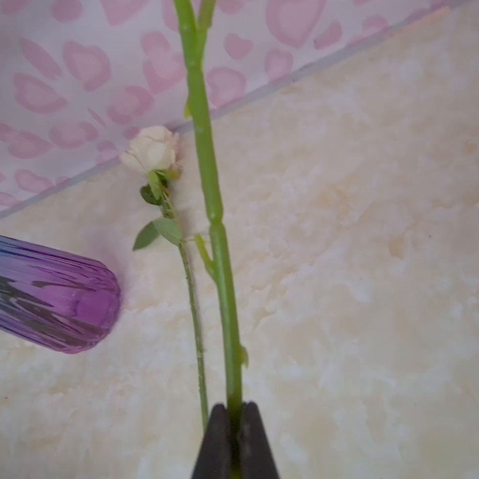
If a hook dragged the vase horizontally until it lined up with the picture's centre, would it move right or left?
right

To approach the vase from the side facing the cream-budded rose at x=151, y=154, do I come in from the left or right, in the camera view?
right

